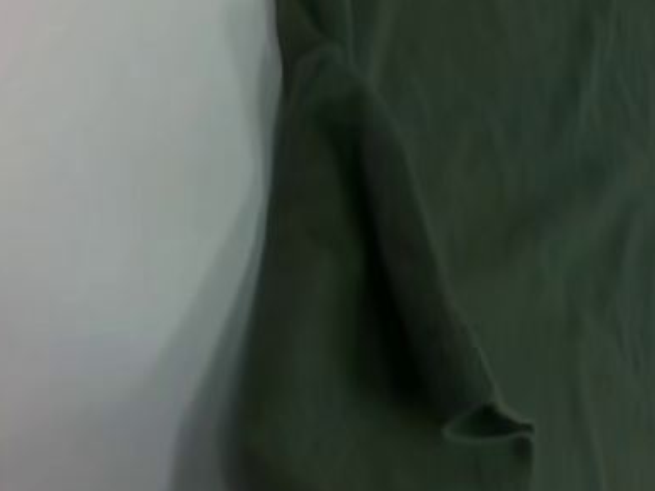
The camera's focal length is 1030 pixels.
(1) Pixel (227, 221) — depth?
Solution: roughly 9.4 inches
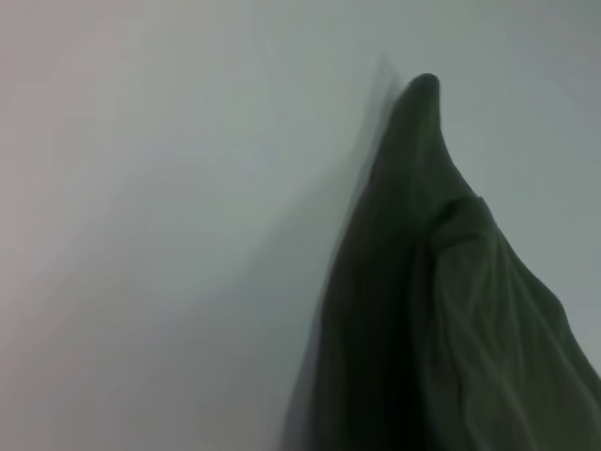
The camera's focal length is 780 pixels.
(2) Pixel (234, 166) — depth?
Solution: roughly 8.4 inches
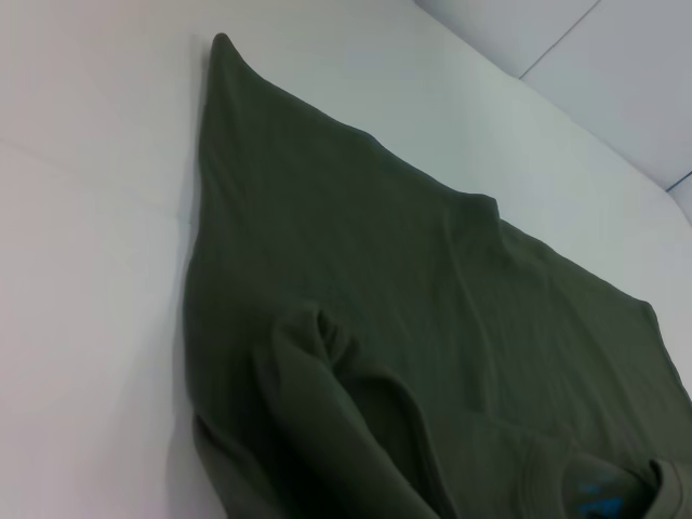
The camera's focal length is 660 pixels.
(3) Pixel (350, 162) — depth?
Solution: roughly 18.1 inches
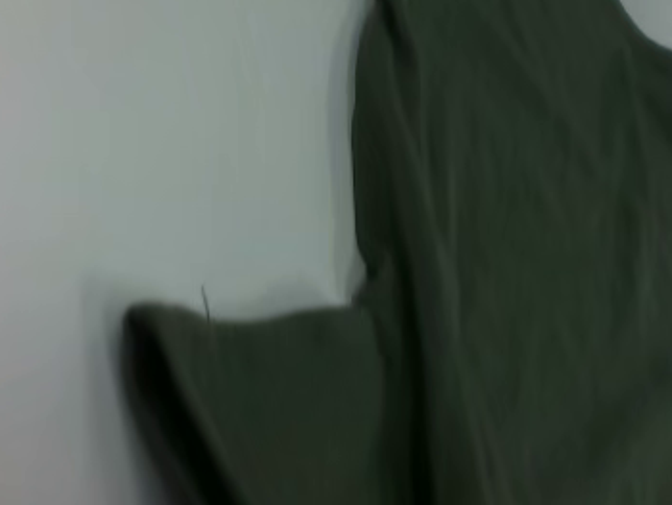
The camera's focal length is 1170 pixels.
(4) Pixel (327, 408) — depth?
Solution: roughly 10.2 inches
